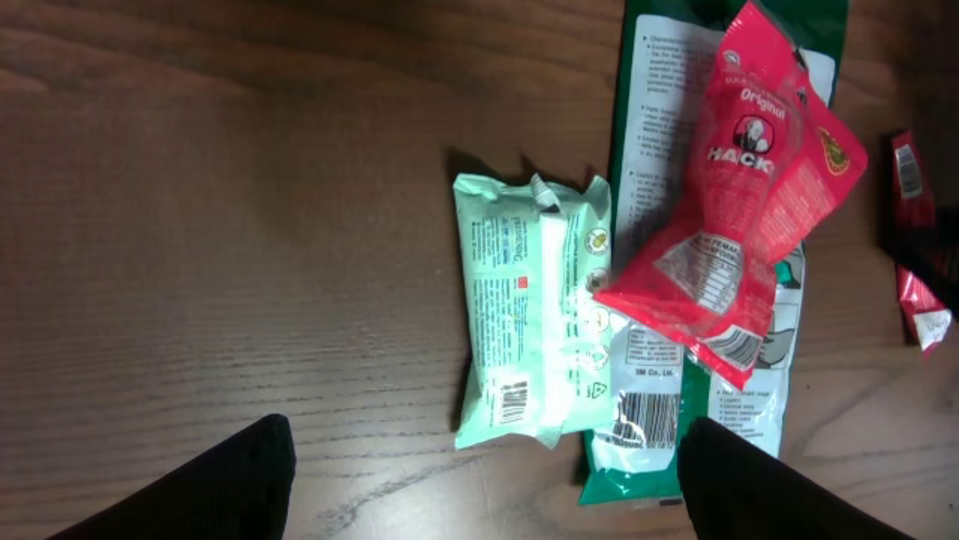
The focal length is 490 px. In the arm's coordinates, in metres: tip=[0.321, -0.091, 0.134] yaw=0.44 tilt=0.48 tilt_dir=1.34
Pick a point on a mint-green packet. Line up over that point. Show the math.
Mint-green packet: at (534, 227)
Spot straight below the gripper: (388, 315)
Offset right in the picture ~ 0.062 m
Offset up in the picture ~ 0.043 m
Picture right, in the arm's axes = (cos(yaw), sin(yaw)) = (cos(0.44), sin(0.44)) = (0.905, 0.426)
Picture up, in the arm's axes = (-sin(yaw), cos(yaw)) = (-0.426, 0.905)
Move = offset right * picture right + offset up * picture up = 0.062 * (0.905, 0.426) + 0.043 * (-0.426, 0.905) = (0.038, 0.065) m
Goal = tip + move = (0.321, -0.091) + (0.038, 0.065) = (0.359, -0.026) m
Distance to move = sqrt(0.038**2 + 0.065**2) = 0.075 m
Lined up before the move (within 0.02 m)? 0.075 >= 0.02, so no
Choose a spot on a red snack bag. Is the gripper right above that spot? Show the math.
Red snack bag: at (776, 156)
Spot straight below the gripper: (388, 315)
Offset right in the picture ~ 0.160 m
Offset up in the picture ~ 0.074 m
Picture right, in the arm's axes = (cos(yaw), sin(yaw)) = (cos(0.44), sin(0.44)) = (0.905, 0.426)
Picture up, in the arm's axes = (-sin(yaw), cos(yaw)) = (-0.426, 0.905)
Move = offset right * picture right + offset up * picture up = 0.160 * (0.905, 0.426) + 0.074 * (-0.426, 0.905) = (0.113, 0.135) m
Goal = tip + move = (0.321, -0.091) + (0.113, 0.135) = (0.434, 0.044) m
Distance to move = sqrt(0.113**2 + 0.135**2) = 0.176 m
Lined up (within 0.02 m)? 0.176 >= 0.02, so no
